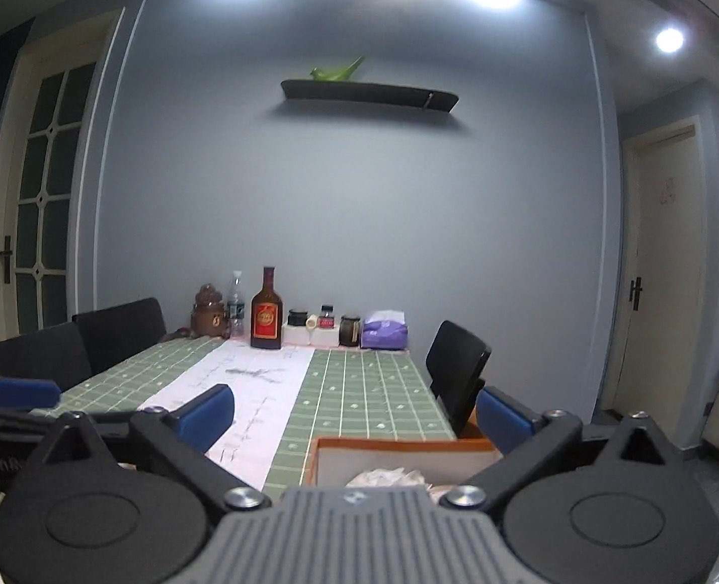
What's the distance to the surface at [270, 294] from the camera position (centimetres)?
110.0 centimetres

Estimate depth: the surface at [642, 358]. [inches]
82.8 inches

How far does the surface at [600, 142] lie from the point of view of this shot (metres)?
1.236 metres

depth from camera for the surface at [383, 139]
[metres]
1.224 metres

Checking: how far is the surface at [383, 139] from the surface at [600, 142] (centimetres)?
91.9 centimetres

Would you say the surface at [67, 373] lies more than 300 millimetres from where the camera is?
yes

